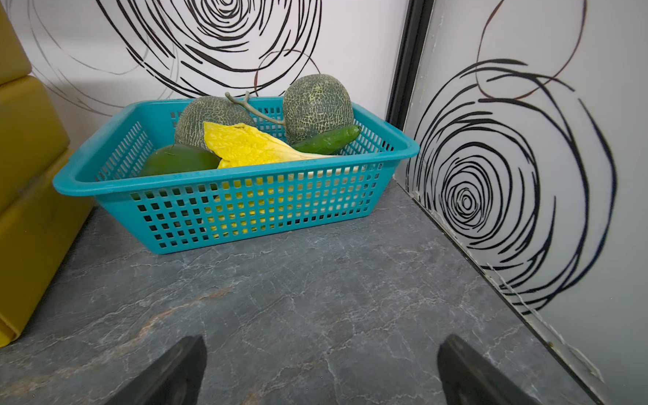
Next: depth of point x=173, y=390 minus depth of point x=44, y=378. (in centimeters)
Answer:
-10.0 cm
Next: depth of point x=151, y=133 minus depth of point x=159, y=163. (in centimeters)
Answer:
12.7 cm
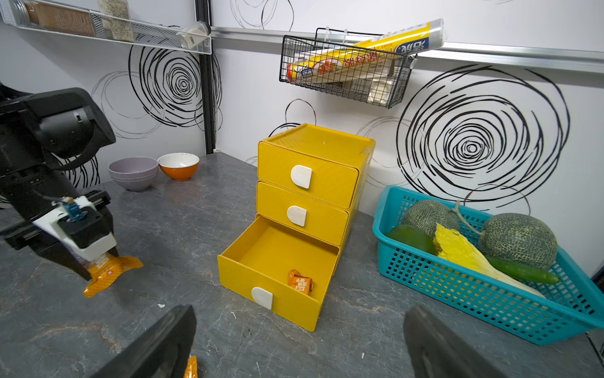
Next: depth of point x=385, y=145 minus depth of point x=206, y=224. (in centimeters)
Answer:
9.6 cm
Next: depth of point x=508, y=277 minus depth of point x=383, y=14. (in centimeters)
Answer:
-13.9 cm
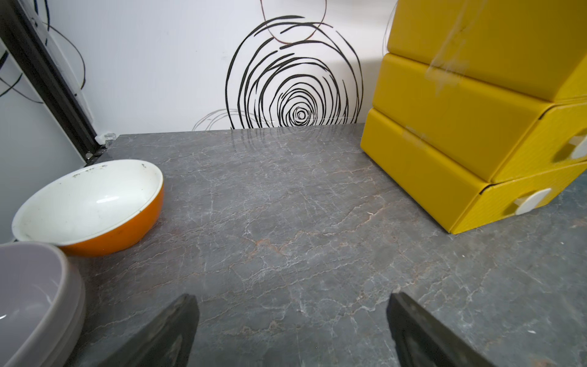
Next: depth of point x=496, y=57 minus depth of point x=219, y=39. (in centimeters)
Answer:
-20.2 cm
